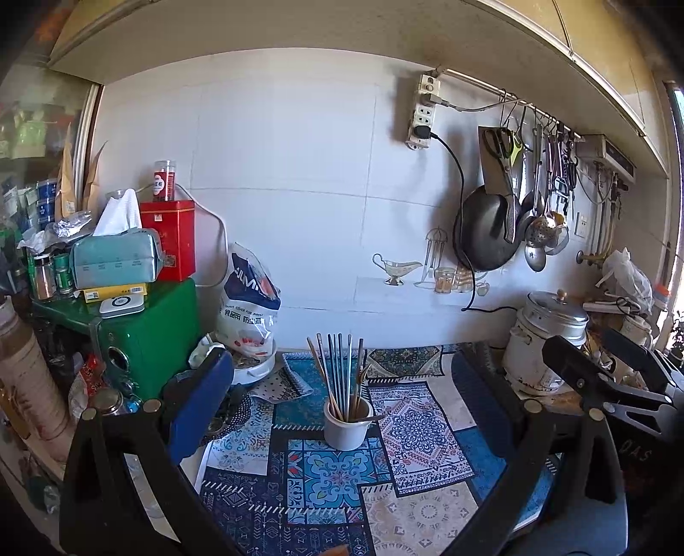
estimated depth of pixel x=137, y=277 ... 403 mm
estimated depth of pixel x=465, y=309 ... 689 mm
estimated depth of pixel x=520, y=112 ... 525 mm
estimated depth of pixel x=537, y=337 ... 556 mm
